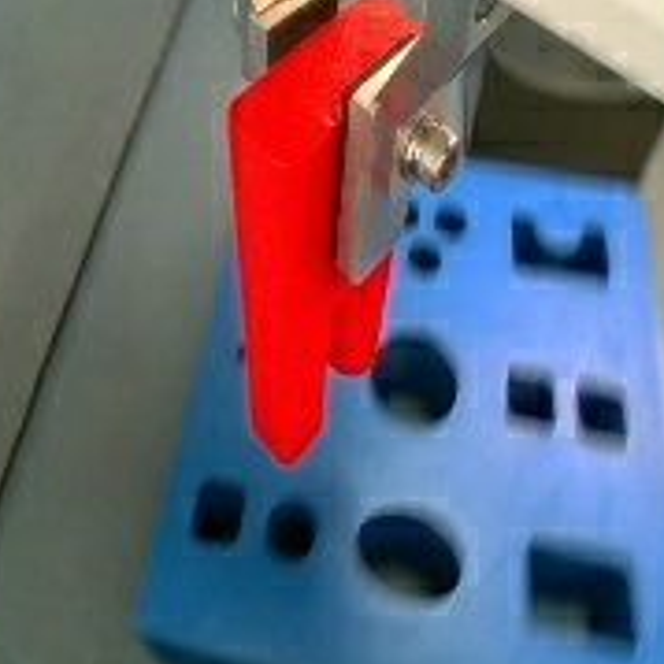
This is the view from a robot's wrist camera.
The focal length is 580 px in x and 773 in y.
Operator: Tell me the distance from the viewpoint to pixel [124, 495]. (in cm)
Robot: 31.4
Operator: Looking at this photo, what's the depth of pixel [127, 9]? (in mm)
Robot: 450
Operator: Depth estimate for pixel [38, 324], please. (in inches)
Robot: 13.5
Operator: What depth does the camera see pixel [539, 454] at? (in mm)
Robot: 278
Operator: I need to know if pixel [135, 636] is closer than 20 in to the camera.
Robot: Yes
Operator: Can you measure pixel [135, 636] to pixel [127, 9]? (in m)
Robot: 0.357
